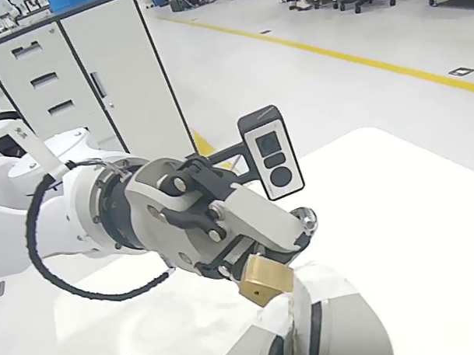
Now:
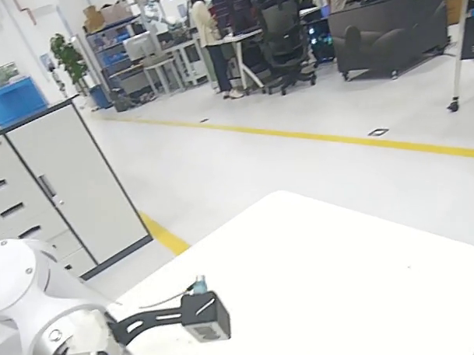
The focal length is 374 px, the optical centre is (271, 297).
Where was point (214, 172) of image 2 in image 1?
[270, 94]
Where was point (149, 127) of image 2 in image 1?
[204, 33]
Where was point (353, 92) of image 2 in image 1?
[438, 21]
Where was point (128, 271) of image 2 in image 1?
hidden
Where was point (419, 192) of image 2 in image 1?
out of view
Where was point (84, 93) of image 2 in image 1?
out of view
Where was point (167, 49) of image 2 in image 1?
out of view
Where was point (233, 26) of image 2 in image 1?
out of view
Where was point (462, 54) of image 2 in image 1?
out of view
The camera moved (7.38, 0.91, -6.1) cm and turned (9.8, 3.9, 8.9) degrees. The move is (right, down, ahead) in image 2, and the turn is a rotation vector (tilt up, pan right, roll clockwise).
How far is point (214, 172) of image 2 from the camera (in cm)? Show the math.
Match in image 1: (270, 94)
Lens distortion: too large to triangulate
Estimated depth ≈ 338.3 cm
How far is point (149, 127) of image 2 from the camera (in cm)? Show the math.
Match in image 1: (204, 33)
Lens distortion: too large to triangulate
Estimated depth ≈ 538.0 cm
